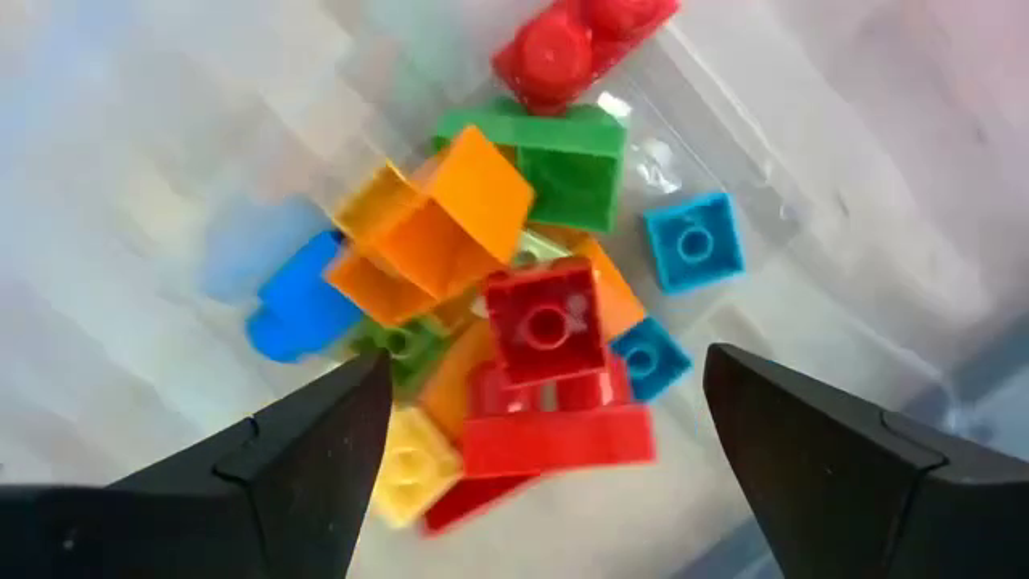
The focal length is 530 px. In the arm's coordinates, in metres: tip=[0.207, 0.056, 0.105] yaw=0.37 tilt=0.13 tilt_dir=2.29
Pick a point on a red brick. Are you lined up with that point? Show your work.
Red brick: pixel (547, 328)
Where the gripper would land: (556, 317)
Gap right in the image ≈ -0.002 m
Gap up in the image ≈ -0.002 m
Image right, in the arm's axes = (cos(yaw), sin(yaw)) = (cos(0.37), sin(0.37)) = (0.932, 0.362)
Image up, in the arm's axes = (-sin(yaw), cos(yaw)) = (-0.362, 0.932)
Move = gap right × image right + gap up × image up = -0.002 × (0.932, 0.362) + (-0.002) × (-0.362, 0.932) = (-0.001, -0.003) m
Target = tip + move = (0.207, 0.056) + (-0.001, -0.003) = (0.206, 0.053) m
Distance to move = √((-0.001)² + (-0.003)²) = 0.003 m
Lined up (within 0.02 m)? 0.003 < 0.02, so yes
